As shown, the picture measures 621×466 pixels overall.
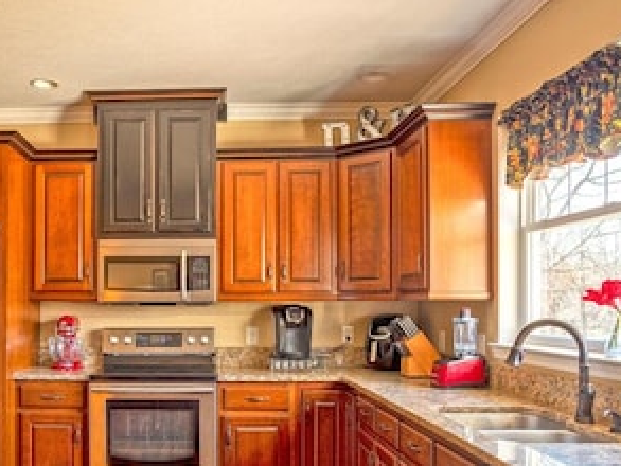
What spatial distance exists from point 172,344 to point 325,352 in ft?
3.33

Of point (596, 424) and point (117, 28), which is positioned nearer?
point (596, 424)

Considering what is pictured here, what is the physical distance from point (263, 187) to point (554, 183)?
60.2 inches

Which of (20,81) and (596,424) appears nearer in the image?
(596,424)

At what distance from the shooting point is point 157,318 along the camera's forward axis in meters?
3.78

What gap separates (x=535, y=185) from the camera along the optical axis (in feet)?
10.3

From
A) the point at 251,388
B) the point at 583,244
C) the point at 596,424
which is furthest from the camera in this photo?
the point at 251,388

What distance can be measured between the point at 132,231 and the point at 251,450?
145 centimetres

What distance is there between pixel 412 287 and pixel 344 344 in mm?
919

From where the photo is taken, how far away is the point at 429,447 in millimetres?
2259

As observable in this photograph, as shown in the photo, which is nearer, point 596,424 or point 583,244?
point 596,424

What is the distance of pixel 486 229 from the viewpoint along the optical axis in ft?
10.6

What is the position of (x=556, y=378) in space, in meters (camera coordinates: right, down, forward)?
(0.95, 0.60, 2.58)

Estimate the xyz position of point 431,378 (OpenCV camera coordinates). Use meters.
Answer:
(0.62, 0.79, 3.31)

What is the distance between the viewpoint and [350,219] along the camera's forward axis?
3714 millimetres

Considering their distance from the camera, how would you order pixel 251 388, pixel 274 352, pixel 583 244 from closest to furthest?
pixel 583 244 < pixel 251 388 < pixel 274 352

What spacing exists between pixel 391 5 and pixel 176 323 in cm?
217

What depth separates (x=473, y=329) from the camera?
3230mm

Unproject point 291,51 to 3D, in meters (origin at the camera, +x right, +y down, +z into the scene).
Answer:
(-0.13, -0.92, 3.26)

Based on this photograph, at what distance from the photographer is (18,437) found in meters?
2.96

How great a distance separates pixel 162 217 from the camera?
3479 mm

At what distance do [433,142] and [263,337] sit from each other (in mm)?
1583

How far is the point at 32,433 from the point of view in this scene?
2.98m
